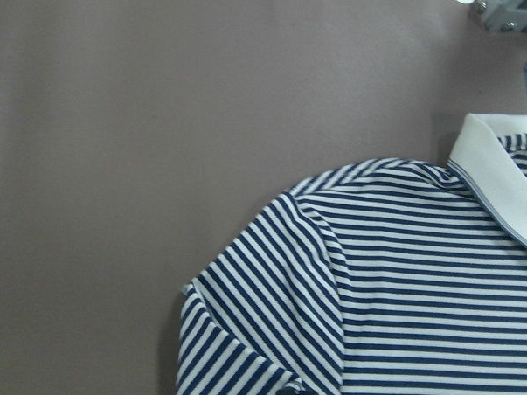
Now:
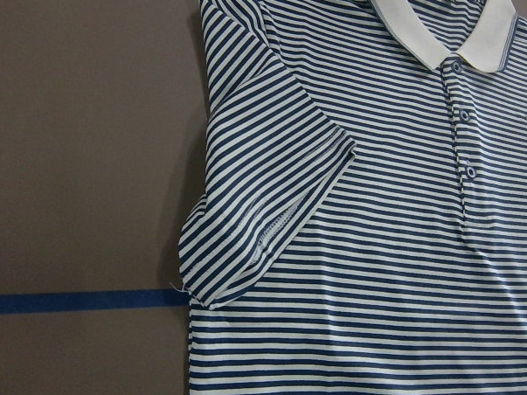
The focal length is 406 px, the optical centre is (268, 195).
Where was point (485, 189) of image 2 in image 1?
out of view
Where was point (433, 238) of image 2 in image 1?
out of view
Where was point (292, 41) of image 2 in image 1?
[367, 264]
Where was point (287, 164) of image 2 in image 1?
out of view
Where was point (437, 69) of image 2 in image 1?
out of view
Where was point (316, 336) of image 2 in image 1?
out of view
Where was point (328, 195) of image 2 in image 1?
out of view
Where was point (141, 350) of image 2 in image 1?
out of view
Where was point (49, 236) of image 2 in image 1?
out of view
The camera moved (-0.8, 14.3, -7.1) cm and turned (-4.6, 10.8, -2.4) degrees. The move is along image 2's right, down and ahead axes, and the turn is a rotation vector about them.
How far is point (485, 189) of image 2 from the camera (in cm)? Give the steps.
Match in image 1: out of view, so can't triangulate
Depth by eye ≈ 33.7 cm
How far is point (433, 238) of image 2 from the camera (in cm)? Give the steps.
Match in image 1: out of view, so can't triangulate
Depth by eye ≈ 30.8 cm
